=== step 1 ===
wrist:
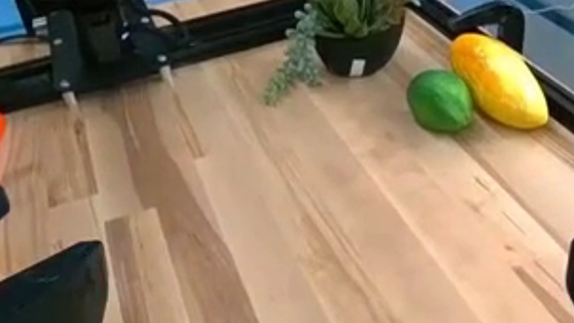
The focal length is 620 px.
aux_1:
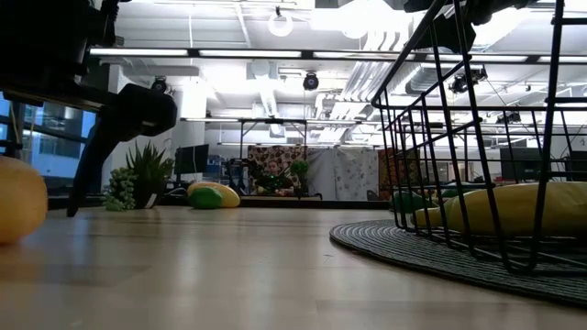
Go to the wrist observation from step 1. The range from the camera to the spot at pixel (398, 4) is 23.9 in.
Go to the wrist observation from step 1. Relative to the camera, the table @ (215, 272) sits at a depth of 18.0 in.
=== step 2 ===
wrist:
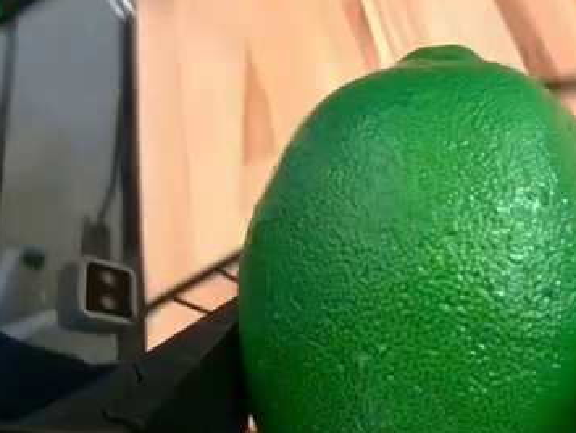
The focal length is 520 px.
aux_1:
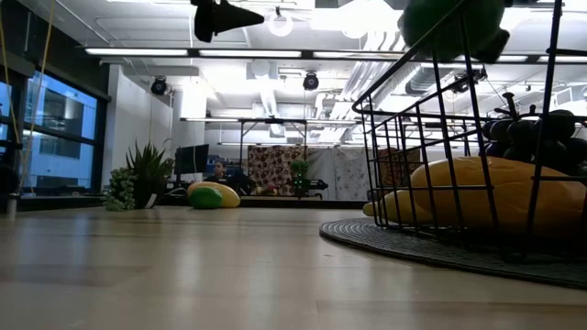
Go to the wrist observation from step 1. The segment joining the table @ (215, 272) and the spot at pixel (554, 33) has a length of 90.1 in.
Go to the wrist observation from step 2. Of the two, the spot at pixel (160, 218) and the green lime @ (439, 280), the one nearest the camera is the green lime @ (439, 280).
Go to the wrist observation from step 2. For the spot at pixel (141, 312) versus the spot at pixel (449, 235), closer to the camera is the spot at pixel (449, 235).
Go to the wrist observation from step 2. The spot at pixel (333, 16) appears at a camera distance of 16.1 in.
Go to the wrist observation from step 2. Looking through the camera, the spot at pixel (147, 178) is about 18.1 in away.
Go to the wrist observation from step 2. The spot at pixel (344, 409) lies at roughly 2.9 in from the camera.
